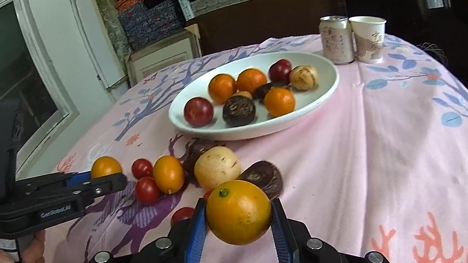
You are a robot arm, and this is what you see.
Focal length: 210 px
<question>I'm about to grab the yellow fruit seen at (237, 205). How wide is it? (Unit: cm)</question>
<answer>That'd be about 3.4 centimeters.</answer>
